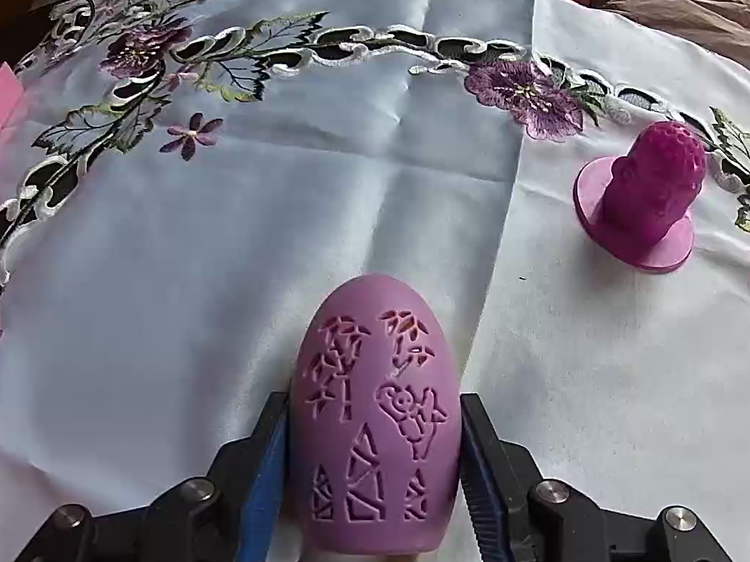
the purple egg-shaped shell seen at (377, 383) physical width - 41 mm
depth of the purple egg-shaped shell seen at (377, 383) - 102 mm
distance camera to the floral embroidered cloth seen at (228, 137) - 174 mm
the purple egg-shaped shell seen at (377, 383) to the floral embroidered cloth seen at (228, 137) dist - 129 mm
